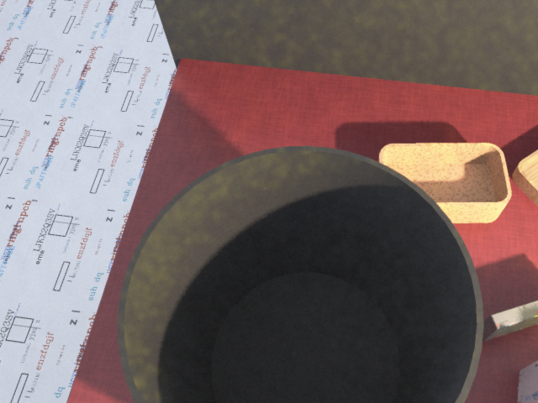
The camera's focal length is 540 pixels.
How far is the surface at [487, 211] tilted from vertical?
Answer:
0°
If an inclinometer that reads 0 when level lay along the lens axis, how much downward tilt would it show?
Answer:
62°
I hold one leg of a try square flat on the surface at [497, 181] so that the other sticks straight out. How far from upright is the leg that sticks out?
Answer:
89°
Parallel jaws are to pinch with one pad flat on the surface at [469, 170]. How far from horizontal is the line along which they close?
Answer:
90°
